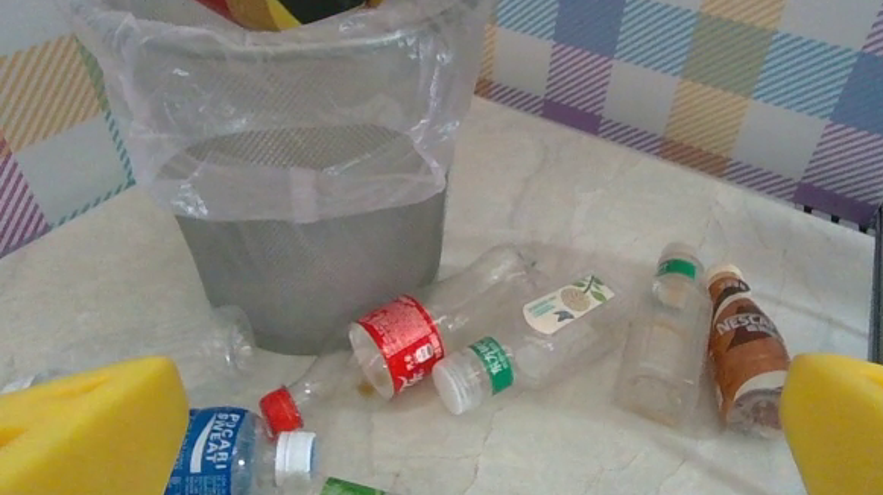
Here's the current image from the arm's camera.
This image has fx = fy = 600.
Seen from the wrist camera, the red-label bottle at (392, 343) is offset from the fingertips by 6.0 cm to the left.
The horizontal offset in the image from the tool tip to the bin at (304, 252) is 11.7 cm to the left.
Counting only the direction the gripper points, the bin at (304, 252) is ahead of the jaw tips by 26.7 cm.
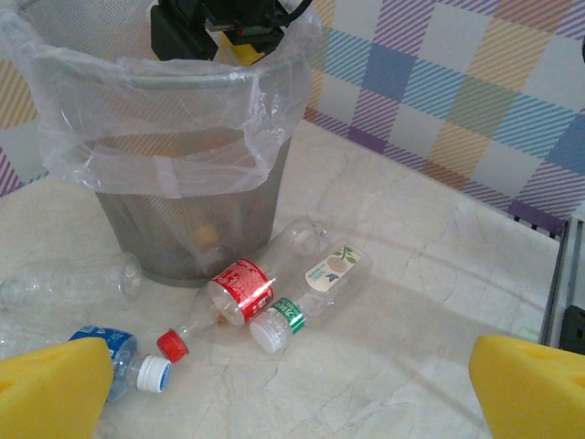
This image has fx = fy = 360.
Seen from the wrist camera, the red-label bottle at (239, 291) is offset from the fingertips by 5.1 cm to the left.
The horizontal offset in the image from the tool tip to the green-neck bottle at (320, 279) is 3.7 cm to the right.
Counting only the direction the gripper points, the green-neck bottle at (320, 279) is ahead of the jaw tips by 26.8 cm.
